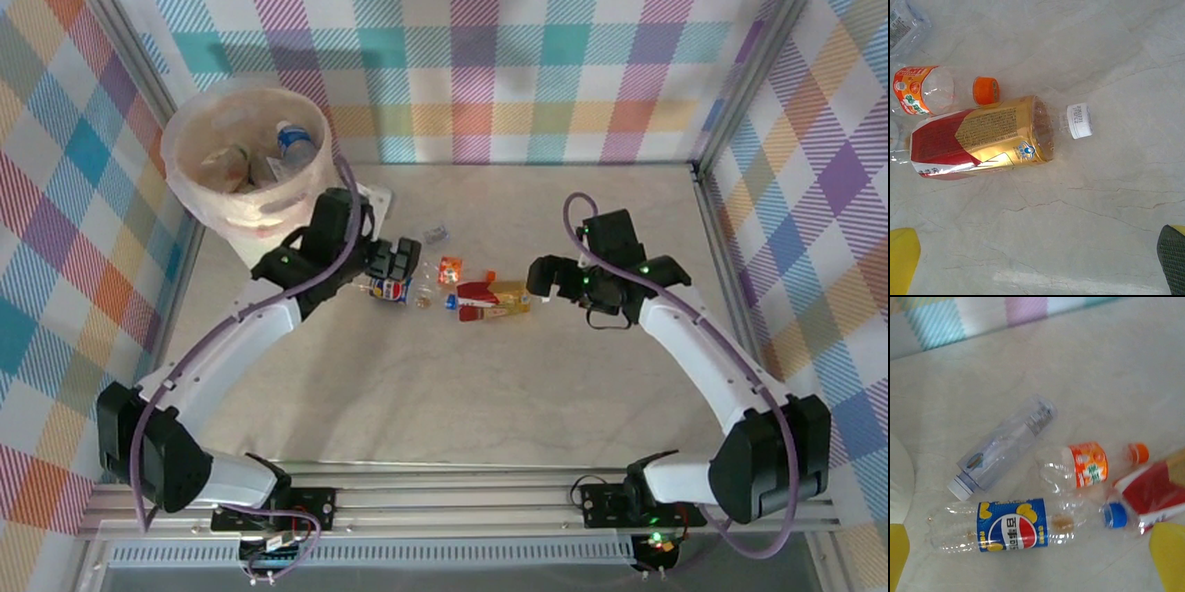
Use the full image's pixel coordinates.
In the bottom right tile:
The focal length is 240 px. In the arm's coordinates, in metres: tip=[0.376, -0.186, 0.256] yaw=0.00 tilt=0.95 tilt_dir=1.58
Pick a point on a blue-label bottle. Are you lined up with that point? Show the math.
Blue-label bottle: pixel (1012, 526)
Going straight down, the gripper lands at: (1029, 562)
Error right in the image: about -0.018 m
Error up in the image: about 0.034 m
Image right, in the arm's axes = (cos(yaw), sin(yaw)) = (cos(0.00), sin(0.00)) = (1.000, 0.000)
Image up, in the arm's axes = (-sin(yaw), cos(yaw)) = (0.000, 1.000)
Move = error right * image right + error up * image up = -0.018 * (1.000, 0.000) + 0.034 * (0.000, 1.000) = (-0.018, 0.034) m
Target = tip + move = (0.376, -0.186) + (-0.018, 0.034) = (0.358, -0.152) m
Distance to move = sqrt((-0.018)^2 + 0.034^2) = 0.038 m
Lined up (within 0.02 m)? 0.038 >= 0.02, so no
